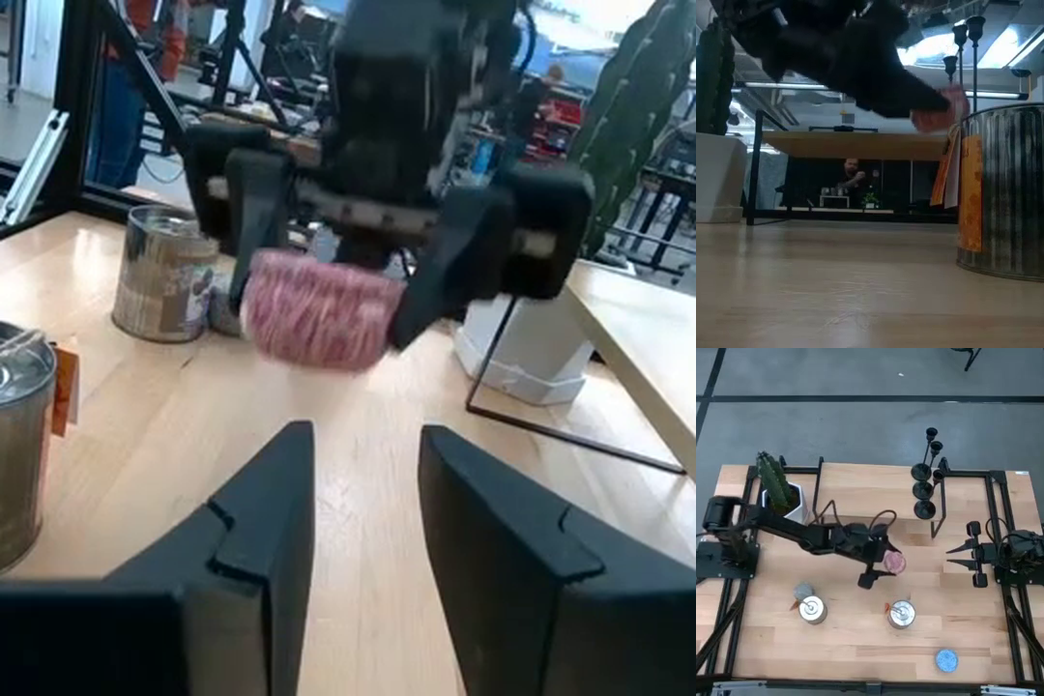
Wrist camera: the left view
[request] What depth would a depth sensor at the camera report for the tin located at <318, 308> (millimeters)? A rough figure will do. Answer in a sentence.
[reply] The distance from the camera to the tin located at <318, 308> is 226 millimeters.
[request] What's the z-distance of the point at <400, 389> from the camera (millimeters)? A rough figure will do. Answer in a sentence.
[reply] From the viewpoint of this photo, the point at <400, 389> is 540 millimeters away.
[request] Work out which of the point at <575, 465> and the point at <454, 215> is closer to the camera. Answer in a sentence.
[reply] Between the point at <575, 465> and the point at <454, 215>, the one more in the foreground is the point at <454, 215>.
